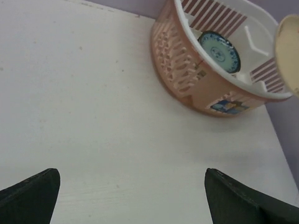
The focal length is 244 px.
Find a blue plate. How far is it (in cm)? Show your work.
Pixel: (219, 51)
Opposite edges: (203, 32), (239, 68)
Size in pixels = √((239 - 203)² + (68 - 32)²) = 51 px
Physical size ≈ 14.9 cm
Distance = focal length · physical size / size in pixels = 244 · 14.9 / 51 = 71.3 cm
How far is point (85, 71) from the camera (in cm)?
51.8
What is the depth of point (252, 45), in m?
0.69
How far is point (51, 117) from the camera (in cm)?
44.7
